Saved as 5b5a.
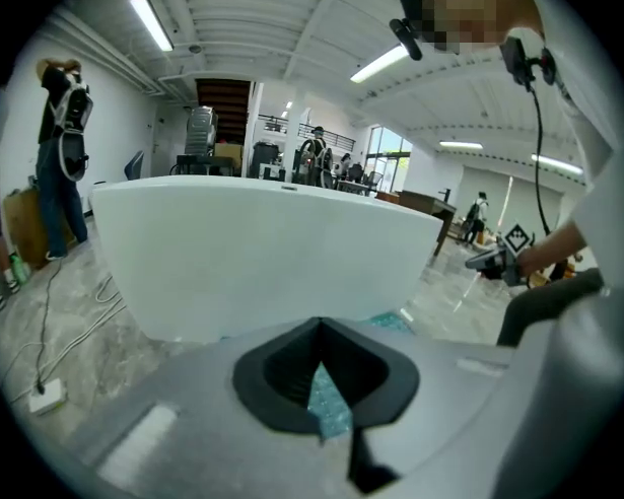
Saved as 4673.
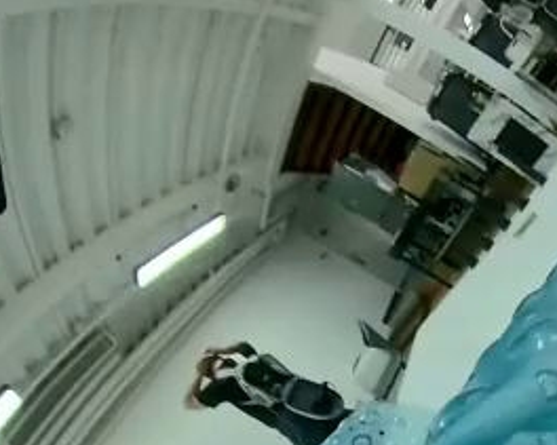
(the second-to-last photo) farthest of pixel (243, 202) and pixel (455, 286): pixel (455, 286)
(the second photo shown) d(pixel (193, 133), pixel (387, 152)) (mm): 3346
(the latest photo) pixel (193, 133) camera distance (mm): 3432
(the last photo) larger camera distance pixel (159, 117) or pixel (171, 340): pixel (171, 340)
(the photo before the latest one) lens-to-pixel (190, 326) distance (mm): 478
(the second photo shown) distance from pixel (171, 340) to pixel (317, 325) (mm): 2068
